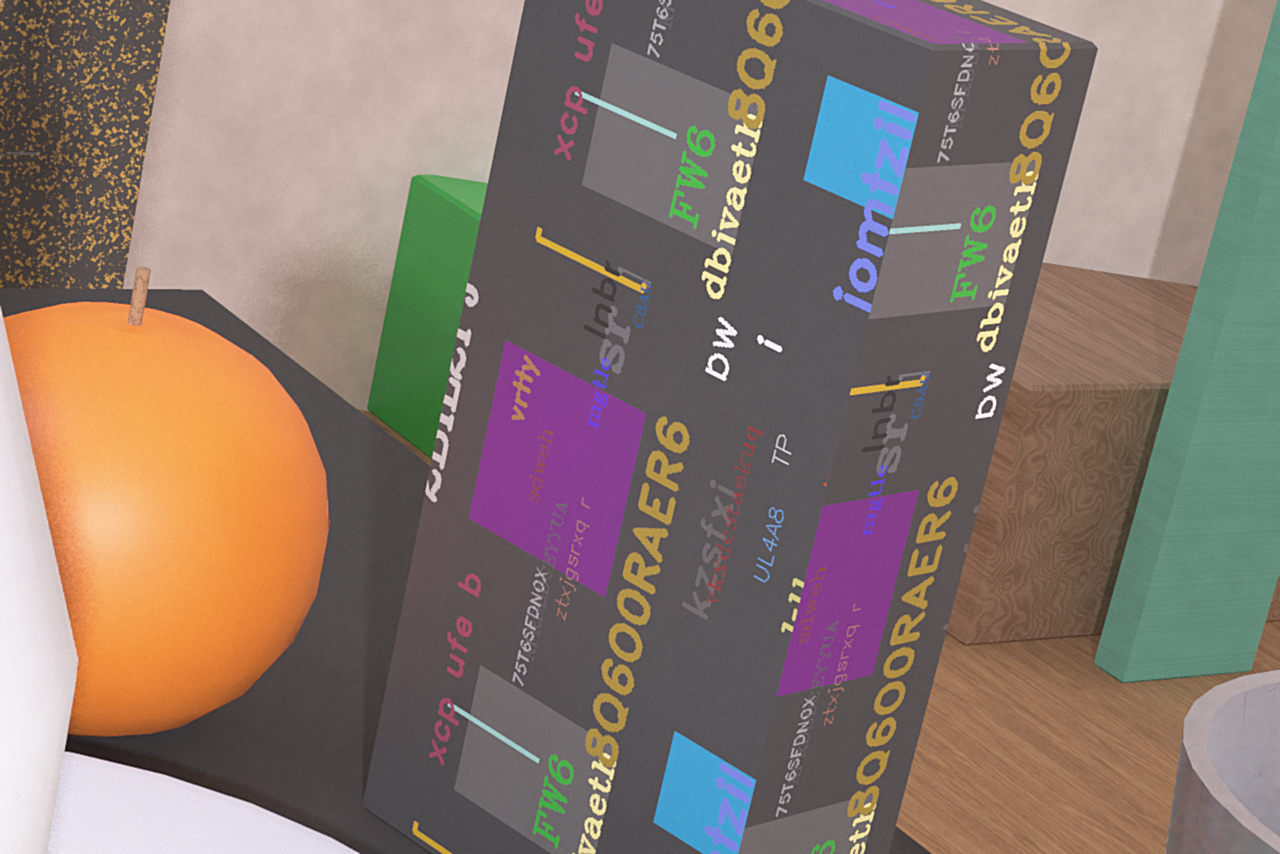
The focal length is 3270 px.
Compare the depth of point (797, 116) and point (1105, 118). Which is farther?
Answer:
Probably point (1105, 118).
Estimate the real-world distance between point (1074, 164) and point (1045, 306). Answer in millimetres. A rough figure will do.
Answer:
I get 187 millimeters.
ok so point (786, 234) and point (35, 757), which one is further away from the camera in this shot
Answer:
I'd go with point (786, 234).
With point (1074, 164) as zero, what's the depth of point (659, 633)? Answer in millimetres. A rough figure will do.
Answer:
Something like -2536 millimeters.
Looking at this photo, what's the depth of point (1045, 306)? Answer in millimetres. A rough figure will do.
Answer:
It's about 2943 millimeters away.
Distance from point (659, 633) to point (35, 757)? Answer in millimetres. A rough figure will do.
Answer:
approx 260 millimeters
